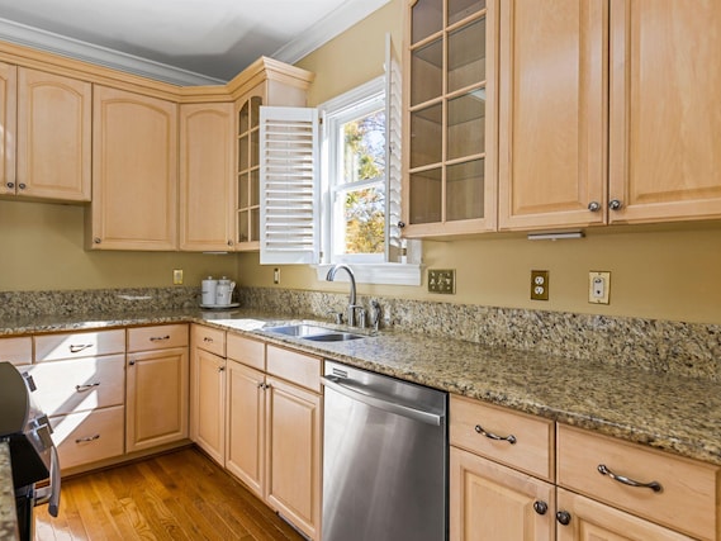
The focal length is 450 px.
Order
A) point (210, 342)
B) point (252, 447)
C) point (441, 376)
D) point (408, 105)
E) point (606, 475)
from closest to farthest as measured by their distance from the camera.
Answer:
point (606, 475) → point (441, 376) → point (408, 105) → point (252, 447) → point (210, 342)

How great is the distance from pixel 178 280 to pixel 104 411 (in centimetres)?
115

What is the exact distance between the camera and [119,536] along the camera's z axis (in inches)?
78.6

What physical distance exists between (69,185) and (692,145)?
9.99ft

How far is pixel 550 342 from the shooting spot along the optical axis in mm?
1699

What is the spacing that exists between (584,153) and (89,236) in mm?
2890

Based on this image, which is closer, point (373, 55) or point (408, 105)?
point (408, 105)

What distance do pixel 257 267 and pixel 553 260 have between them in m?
2.28

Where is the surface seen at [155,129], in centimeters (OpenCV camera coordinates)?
(-140, -96, 303)

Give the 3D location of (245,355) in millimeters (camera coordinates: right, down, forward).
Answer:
(-592, 435, 2289)

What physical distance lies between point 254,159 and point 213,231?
0.60 m

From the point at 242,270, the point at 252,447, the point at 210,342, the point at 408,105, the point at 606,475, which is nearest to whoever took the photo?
the point at 606,475

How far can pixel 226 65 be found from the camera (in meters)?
3.35

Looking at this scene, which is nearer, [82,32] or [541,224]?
[541,224]

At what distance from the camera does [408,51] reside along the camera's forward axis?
1.88m

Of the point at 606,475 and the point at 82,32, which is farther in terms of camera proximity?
the point at 82,32

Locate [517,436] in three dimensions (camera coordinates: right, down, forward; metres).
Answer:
(0.40, 0.43, 1.17)

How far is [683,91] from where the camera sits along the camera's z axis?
3.81 ft

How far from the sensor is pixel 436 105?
5.87 ft

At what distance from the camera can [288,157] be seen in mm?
2794

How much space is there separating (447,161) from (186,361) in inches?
82.2

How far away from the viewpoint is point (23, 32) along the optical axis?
279 cm

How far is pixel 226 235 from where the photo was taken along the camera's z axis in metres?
3.14
